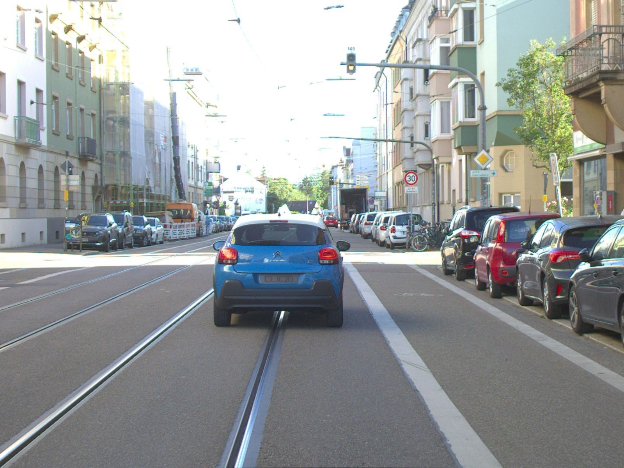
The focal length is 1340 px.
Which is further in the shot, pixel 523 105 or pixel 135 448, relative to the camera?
pixel 523 105

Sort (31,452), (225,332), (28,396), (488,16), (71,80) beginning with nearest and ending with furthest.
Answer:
1. (31,452)
2. (28,396)
3. (225,332)
4. (488,16)
5. (71,80)

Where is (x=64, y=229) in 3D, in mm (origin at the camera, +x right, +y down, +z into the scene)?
(-12103, -227, 65422)

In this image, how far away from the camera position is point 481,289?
26.1 meters

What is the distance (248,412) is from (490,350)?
18.5 feet

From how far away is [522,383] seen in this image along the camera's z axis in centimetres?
1221

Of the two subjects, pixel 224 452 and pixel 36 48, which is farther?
pixel 36 48

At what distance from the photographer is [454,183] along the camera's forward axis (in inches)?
2949

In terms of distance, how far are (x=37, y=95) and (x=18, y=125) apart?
15.1 ft

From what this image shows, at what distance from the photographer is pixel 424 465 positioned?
26.7 feet

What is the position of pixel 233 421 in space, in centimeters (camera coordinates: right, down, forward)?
(-56, 134, 960)

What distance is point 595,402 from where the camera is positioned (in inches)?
437

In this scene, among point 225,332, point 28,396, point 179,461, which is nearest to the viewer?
point 179,461

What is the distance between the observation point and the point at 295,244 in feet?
54.3

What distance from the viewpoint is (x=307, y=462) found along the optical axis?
811 cm

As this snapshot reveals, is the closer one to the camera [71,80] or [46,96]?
[46,96]

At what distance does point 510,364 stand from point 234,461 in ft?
20.2

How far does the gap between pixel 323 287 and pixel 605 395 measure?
5.57 meters

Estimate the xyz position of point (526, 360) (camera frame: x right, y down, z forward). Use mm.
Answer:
(2264, 1328, 14107)

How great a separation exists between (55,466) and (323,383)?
4192mm

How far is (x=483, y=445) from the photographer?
8906mm

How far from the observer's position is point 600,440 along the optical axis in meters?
9.16

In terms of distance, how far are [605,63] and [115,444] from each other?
76.8 ft
